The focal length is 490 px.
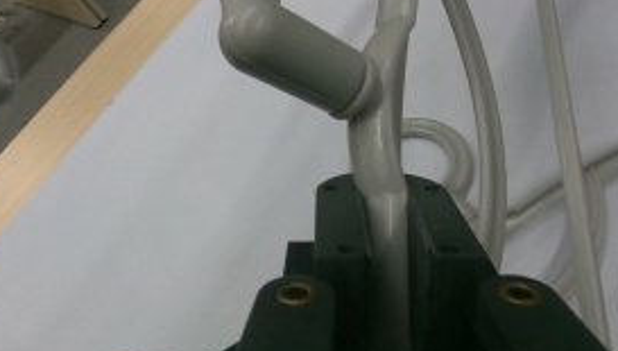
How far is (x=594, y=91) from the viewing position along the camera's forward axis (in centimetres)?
25.3

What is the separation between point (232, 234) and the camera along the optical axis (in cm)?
28.1

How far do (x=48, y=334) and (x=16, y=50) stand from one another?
5.788 feet

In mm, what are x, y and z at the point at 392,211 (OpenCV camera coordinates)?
(16, 7, 91)

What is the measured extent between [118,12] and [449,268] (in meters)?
1.752

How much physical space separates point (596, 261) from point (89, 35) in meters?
1.749

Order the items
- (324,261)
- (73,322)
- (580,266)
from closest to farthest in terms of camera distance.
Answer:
(324,261), (580,266), (73,322)

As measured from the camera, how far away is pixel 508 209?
0.764 ft

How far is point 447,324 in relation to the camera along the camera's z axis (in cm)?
7.4

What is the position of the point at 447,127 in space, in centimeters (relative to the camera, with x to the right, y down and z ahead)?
(7.6, -2.6, 26.4)

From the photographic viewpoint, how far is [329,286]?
0.071 metres

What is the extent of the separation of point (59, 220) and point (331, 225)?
0.298 meters

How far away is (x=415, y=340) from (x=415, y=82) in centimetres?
23.4

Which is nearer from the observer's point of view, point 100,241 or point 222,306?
point 222,306

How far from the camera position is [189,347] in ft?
0.835

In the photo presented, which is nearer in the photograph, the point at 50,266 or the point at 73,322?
the point at 73,322

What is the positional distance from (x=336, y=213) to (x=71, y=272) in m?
0.269

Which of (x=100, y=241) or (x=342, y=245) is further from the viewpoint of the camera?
(x=100, y=241)

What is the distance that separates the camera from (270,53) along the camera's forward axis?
0.080 meters

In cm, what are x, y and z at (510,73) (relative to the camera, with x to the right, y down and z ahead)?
(11.6, -5.8, 27.5)

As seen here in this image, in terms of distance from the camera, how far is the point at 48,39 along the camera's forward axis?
1.714 metres

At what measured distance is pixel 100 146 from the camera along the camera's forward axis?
0.355 m

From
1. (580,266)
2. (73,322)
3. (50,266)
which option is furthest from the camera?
(50,266)
